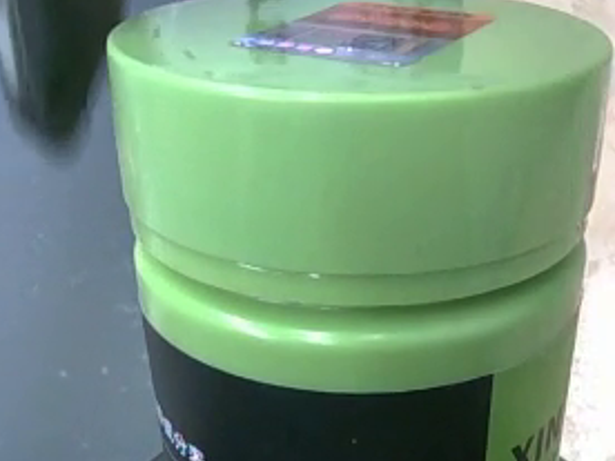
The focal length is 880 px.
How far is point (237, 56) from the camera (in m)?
0.075
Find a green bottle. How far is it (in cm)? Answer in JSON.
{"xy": [359, 163], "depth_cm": 6.8}
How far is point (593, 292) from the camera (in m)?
0.368
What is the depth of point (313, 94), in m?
0.066
